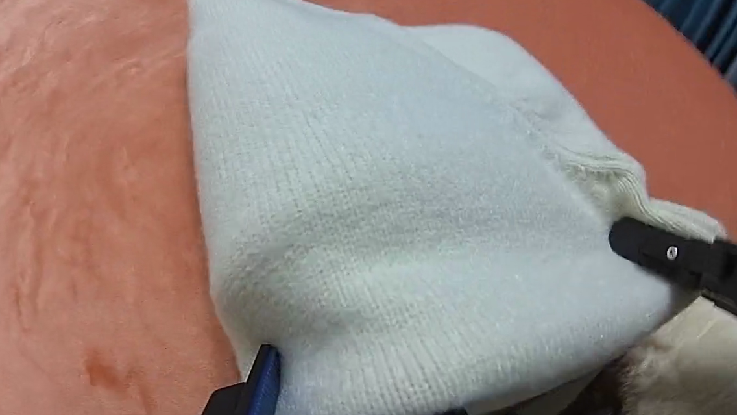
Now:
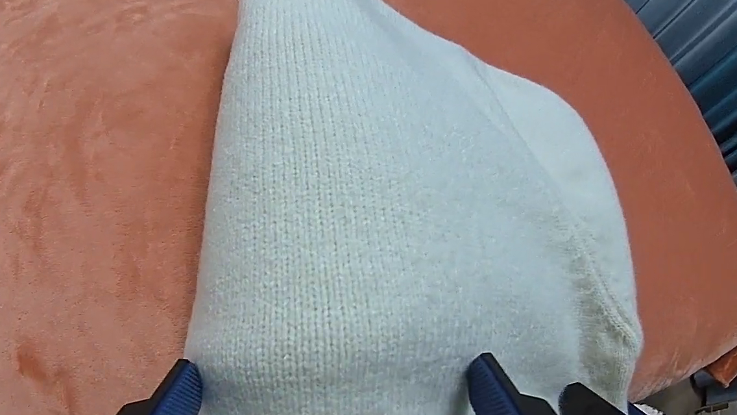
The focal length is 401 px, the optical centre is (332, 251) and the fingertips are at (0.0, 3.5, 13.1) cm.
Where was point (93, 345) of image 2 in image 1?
[159, 339]
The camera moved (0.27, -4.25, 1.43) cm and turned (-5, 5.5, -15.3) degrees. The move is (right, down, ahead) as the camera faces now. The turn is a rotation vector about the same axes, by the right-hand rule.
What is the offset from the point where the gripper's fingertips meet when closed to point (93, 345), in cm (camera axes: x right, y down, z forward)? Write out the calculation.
Same point in image 1: (159, 339)
Lens distortion: too large to triangulate
Estimated depth ≈ 16.0 cm
Right of the camera ≈ -11.2 cm
Down from the camera ≈ 4.4 cm
From the fingertips = (right, down, depth) − fingertips = (-11.2, 4.4, 16.0) − (0.0, 3.5, 13.1) = (-11.2, 0.9, 2.9) cm
Between the fingers? no
